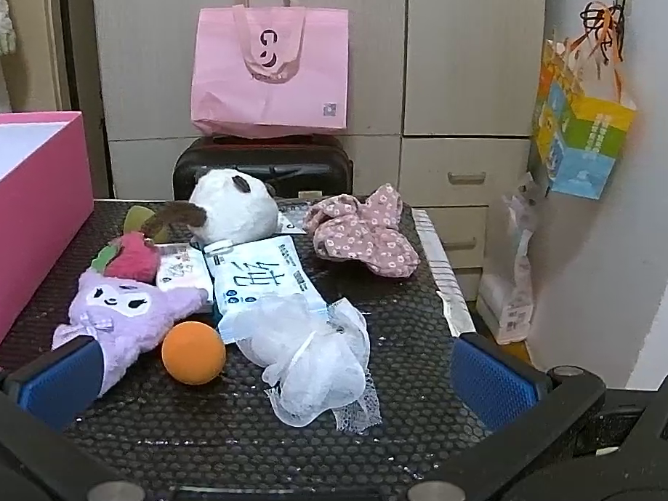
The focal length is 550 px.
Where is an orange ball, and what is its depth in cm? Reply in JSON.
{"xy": [194, 352], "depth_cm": 32.2}
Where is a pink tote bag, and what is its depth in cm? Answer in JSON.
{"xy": [269, 70], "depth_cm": 105.5}
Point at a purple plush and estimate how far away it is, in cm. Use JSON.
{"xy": [131, 310], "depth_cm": 34.9}
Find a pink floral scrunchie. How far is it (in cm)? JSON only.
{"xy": [363, 234], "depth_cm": 42.6}
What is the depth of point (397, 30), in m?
1.127
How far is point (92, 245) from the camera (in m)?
0.499
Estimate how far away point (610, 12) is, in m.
0.774
